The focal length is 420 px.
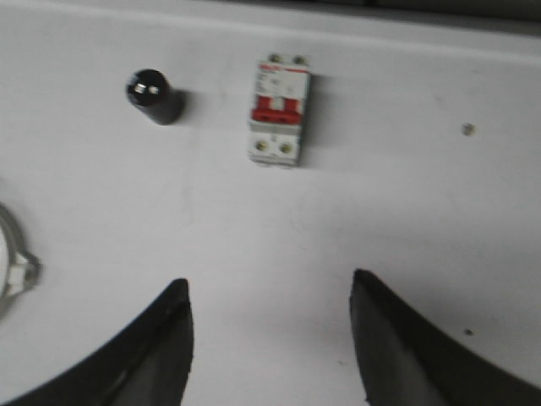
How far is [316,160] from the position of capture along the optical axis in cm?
33.3

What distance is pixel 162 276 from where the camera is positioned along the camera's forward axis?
1.077 ft

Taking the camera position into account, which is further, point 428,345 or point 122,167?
point 122,167

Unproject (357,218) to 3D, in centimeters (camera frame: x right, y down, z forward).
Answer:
(7.1, 2.0, 32.7)

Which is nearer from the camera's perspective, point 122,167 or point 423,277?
point 423,277

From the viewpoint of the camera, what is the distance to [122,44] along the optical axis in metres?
0.35

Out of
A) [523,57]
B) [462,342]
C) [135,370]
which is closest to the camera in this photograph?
[135,370]

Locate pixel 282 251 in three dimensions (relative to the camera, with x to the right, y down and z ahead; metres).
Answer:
(0.012, 0.046, 0.327)

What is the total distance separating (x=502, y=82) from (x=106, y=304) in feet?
1.17

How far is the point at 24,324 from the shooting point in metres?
0.33

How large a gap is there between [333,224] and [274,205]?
0.161ft

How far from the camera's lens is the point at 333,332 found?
31.8cm

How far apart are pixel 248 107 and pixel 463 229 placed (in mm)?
193

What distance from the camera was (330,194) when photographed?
0.33 meters

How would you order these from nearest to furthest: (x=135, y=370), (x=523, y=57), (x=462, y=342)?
1. (x=135, y=370)
2. (x=462, y=342)
3. (x=523, y=57)

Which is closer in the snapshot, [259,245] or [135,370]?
[135,370]

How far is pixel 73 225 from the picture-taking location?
0.34 metres

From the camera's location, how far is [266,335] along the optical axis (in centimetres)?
32.0

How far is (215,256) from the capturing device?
328 mm

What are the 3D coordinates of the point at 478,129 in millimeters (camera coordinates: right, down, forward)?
(166, -50, 330)

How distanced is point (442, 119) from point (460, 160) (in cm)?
3.5

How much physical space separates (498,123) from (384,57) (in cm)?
10.3

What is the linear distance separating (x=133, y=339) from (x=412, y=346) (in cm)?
5.3
